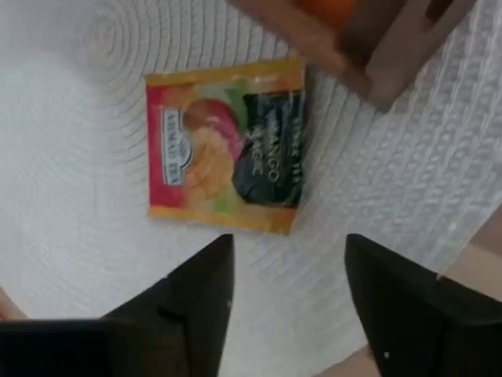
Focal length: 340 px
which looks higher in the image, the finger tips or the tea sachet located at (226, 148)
The tea sachet located at (226, 148)
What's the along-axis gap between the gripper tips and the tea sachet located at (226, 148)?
Around 0.040 m
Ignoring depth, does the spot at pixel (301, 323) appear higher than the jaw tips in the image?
No
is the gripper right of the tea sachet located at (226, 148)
Yes
